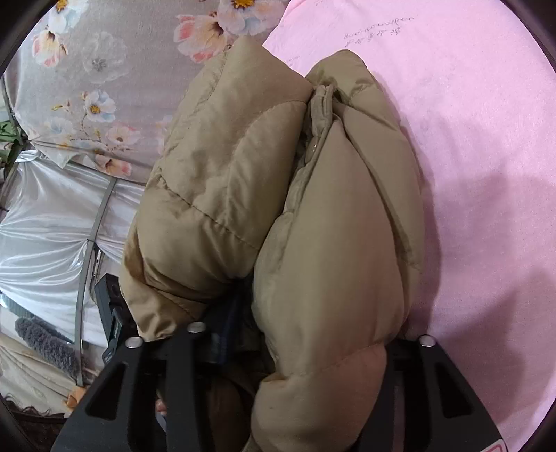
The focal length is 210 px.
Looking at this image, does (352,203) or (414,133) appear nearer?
(352,203)

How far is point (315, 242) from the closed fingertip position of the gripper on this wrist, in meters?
0.074

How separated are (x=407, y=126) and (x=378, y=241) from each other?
0.257ft

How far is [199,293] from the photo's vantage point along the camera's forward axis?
8.7 cm

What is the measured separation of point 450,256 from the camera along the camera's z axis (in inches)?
2.54

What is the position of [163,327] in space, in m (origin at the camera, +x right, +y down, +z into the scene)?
(-0.051, 0.041, 0.077)

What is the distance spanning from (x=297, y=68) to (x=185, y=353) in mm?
354

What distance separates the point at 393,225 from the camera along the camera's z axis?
0.071 m

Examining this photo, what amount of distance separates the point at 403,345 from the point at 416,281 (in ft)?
0.090

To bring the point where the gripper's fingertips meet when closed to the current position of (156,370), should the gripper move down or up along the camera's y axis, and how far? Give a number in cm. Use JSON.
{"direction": "down", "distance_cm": 1.8}

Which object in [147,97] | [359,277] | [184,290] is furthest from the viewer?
[147,97]

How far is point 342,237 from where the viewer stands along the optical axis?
0.062m

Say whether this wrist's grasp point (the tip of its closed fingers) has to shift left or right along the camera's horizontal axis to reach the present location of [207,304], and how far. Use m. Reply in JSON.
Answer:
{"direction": "left", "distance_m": 0.035}

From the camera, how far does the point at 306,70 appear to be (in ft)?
0.738

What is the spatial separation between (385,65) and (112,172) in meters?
1.105

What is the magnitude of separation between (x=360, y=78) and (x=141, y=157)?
3.565ft

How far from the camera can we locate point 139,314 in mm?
76

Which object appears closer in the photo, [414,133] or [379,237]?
[379,237]

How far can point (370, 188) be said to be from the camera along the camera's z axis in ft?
0.228

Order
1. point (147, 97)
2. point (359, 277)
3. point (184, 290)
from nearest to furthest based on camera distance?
point (359, 277) < point (184, 290) < point (147, 97)

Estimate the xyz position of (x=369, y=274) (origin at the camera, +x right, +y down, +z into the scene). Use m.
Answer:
(0.027, 0.013, 0.060)

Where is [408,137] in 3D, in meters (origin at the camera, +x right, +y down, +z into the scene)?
(0.069, -0.052, 0.092)

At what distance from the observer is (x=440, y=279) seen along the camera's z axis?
6.7cm

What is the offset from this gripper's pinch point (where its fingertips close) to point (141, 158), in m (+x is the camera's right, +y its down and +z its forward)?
(-0.681, -0.405, 0.723)

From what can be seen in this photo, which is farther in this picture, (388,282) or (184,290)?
(184,290)

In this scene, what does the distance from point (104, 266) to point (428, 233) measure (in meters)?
1.047

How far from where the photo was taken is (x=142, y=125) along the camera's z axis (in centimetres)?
66.2
